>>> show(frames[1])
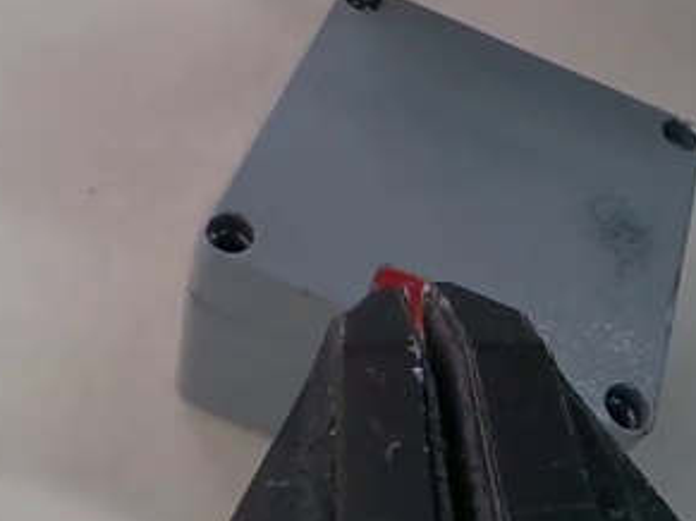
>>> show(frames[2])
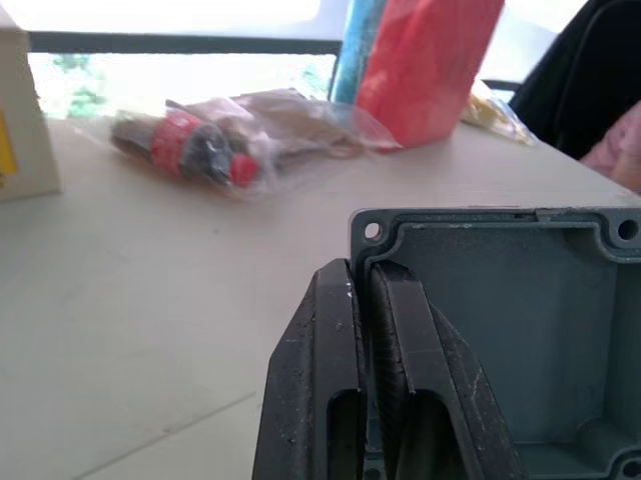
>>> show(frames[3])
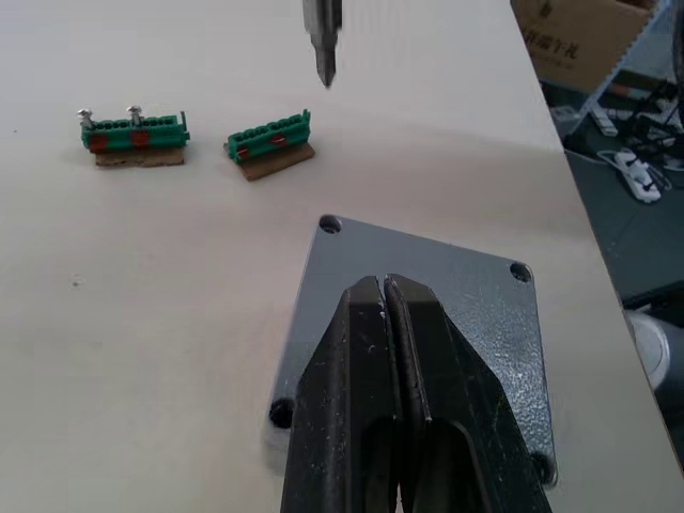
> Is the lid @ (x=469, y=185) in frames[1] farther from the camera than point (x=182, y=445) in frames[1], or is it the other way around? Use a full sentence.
Between the lid @ (x=469, y=185) in frames[1] and point (x=182, y=445) in frames[1], the one lying at greater depth is point (x=182, y=445) in frames[1].
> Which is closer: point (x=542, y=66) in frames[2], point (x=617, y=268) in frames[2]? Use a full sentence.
From the camera's viewpoint, the closer of point (x=542, y=66) in frames[2] and point (x=617, y=268) in frames[2] is point (x=617, y=268) in frames[2].
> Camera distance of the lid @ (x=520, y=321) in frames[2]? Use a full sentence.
From the look of it, the lid @ (x=520, y=321) in frames[2] is 10.5 centimetres from the camera.
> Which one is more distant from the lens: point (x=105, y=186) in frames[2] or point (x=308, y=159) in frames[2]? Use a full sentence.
Looking at point (x=105, y=186) in frames[2] and point (x=308, y=159) in frames[2], the one further back is point (x=308, y=159) in frames[2].
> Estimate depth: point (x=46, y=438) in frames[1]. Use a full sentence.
Looking through the camera, point (x=46, y=438) in frames[1] is about 17.8 centimetres away.
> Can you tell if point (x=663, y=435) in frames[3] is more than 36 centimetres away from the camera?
no
